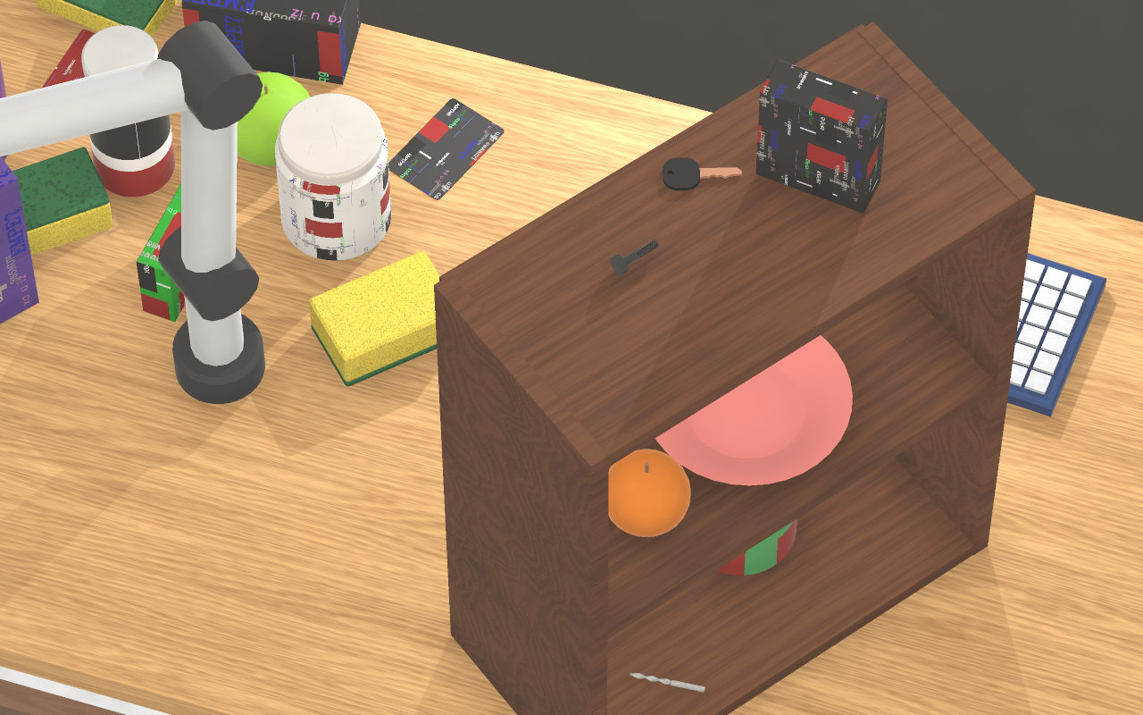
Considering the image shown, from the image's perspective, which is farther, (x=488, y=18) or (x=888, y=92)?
(x=488, y=18)

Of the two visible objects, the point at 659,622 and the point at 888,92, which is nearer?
the point at 888,92

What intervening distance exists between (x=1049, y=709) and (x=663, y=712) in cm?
28.3

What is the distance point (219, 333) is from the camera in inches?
138.86

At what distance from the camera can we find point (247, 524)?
11.566 ft

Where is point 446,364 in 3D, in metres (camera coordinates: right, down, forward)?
(-0.084, 0.004, 3.155)

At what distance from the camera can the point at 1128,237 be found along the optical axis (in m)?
3.667

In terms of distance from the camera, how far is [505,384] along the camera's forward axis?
3.073 metres

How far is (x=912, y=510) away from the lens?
3514mm

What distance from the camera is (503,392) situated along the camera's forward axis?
308.6 cm

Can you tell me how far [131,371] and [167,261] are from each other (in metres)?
0.149

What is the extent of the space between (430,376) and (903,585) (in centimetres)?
40.3

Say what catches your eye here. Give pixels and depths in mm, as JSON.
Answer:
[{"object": "sponge", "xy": [62, 200], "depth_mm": 3642}]

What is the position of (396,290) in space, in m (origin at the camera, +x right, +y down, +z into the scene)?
(-0.134, -0.051, 3.595)

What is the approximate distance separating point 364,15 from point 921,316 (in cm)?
109.6

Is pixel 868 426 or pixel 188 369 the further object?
pixel 188 369

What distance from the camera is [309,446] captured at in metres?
3.563

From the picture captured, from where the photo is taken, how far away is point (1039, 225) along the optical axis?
144.64 inches
